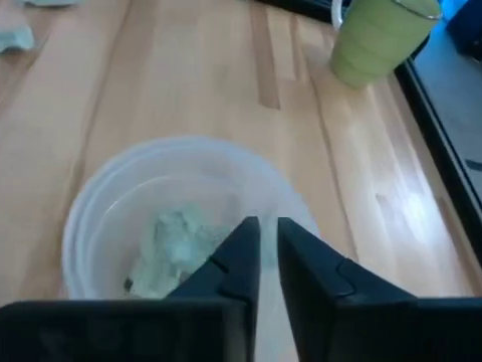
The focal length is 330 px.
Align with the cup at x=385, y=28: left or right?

To reach the cup at x=385, y=28, the hand has to go right.

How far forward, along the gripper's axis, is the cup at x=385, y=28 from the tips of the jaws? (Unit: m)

Along the gripper's pointing direction, the cup at x=385, y=28 lies ahead of the fingertips by 0.259 meters.

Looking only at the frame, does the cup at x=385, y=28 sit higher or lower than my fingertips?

In the frame, the cup at x=385, y=28 appears higher than the fingertips.

